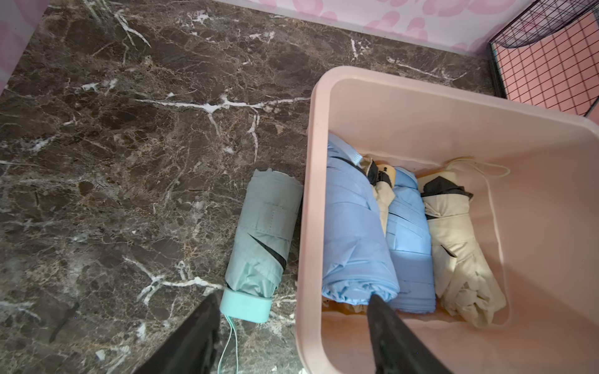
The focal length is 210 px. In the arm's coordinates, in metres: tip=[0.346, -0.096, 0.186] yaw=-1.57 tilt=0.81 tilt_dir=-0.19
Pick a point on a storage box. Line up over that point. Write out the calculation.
Storage box: at (310, 161)
Spot straight below the gripper: (267, 279)
Error right in the image ≈ 0.018 m
Error up in the image ≈ 0.080 m
Image right, in the arm's axes = (cos(yaw), sin(yaw)) = (cos(-1.57), sin(-1.57)) = (0.001, -1.000)
Image up, in the arm's axes = (-sin(yaw), cos(yaw)) = (1.000, 0.001)
Move = error right * image right + error up * image up = 0.018 * (0.001, -1.000) + 0.080 * (1.000, 0.001) = (0.080, -0.018) m
Goal = tip + move = (0.346, -0.096) + (0.080, -0.018) = (0.426, -0.114) m
Distance to move = sqrt(0.080^2 + (-0.018)^2) = 0.082 m
Lined up already (within 0.02 m)? 0.082 >= 0.02, so no
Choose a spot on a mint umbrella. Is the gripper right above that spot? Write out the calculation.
Mint umbrella: at (262, 236)
Spot straight below the gripper: (267, 279)
Error right in the image ≈ -0.007 m
Error up in the image ≈ 0.043 m
Image right, in the arm's axes = (cos(yaw), sin(yaw)) = (cos(-1.57), sin(-1.57)) = (0.001, -1.000)
Image up, in the arm's axes = (-sin(yaw), cos(yaw)) = (1.000, 0.001)
Move = error right * image right + error up * image up = -0.007 * (0.001, -1.000) + 0.043 * (1.000, 0.001) = (0.043, 0.007) m
Goal = tip + move = (0.346, -0.096) + (0.043, 0.007) = (0.389, -0.089) m
Distance to move = sqrt(0.043^2 + 0.007^2) = 0.044 m
Lined up (within 0.02 m)? 0.044 >= 0.02, so no
